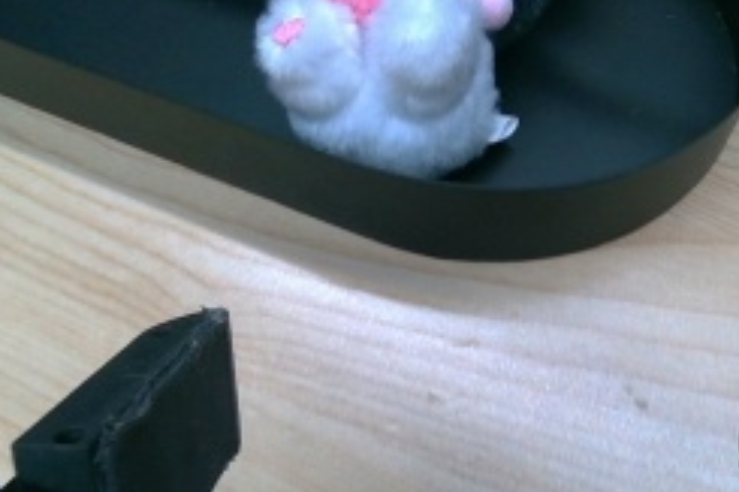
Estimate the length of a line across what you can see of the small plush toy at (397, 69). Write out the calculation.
True size ≈ 5.0 cm
Edges: (263, 69), (493, 69)
Apparent size = 493 - 263 = 230 px
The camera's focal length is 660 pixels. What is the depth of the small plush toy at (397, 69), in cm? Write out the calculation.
Depth = focal length * true size / apparent size = 660 * 5.0 / 230 = 14.3 cm
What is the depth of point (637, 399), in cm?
15.0
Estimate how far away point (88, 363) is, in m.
0.156
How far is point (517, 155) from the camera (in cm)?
18.0
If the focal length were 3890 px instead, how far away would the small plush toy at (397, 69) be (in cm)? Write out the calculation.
Depth = focal length * true size / apparent size = 3890 * 5.0 / 230 = 84.6 cm
